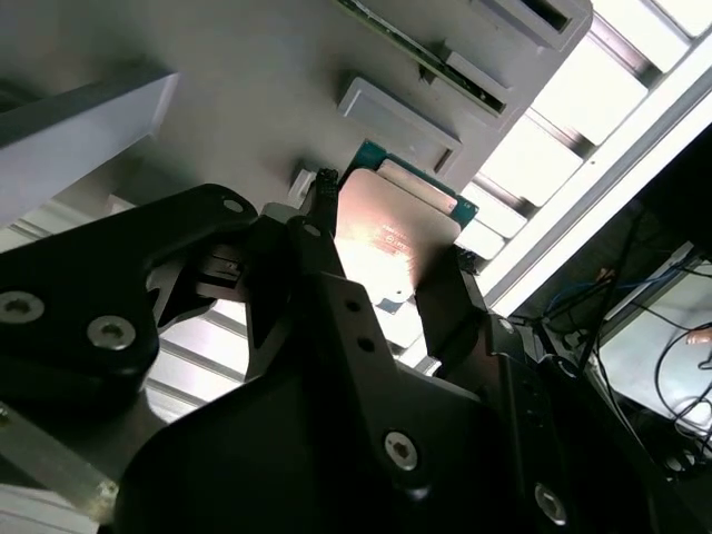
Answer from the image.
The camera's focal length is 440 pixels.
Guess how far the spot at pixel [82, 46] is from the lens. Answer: 18.9 centimeters
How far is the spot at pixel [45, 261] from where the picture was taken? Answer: 6.9 centimeters
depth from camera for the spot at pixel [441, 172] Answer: 20.5 centimeters
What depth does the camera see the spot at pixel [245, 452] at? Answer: 6.1 centimeters
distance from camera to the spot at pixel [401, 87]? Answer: 19.6 centimeters
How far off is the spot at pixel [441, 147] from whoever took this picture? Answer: 20.1 centimeters
